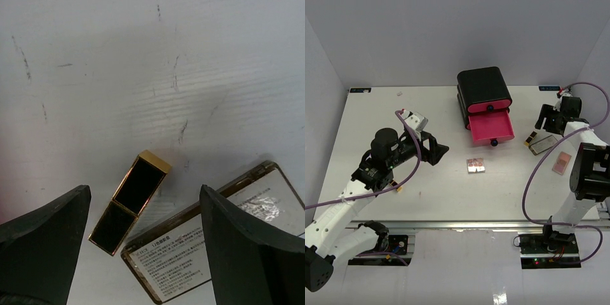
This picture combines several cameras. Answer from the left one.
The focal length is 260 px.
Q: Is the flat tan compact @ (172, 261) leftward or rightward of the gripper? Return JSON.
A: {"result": "right"}
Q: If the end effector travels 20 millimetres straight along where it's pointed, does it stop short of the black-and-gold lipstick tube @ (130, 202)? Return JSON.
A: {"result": false}
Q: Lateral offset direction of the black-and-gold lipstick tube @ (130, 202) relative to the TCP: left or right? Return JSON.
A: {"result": "left"}
